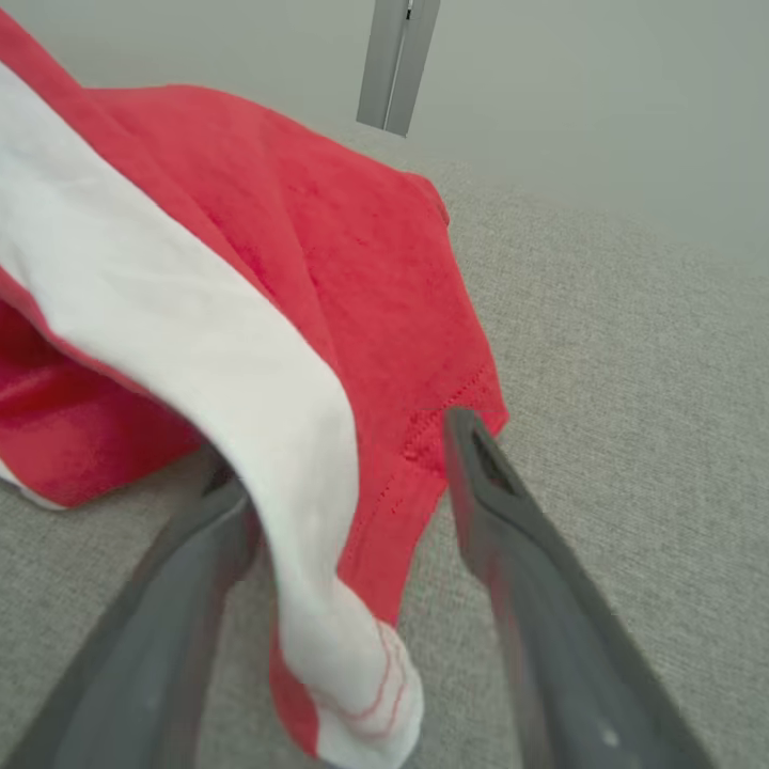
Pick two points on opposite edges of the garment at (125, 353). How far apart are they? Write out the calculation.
Physical size ≈ 14.0 cm
Edges: (15, 483), (314, 134)
Size in the image = √((314 - 15)² + (483 - 134)²) = 460 px
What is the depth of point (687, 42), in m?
0.52
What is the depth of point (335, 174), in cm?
17.2
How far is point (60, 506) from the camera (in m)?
0.14
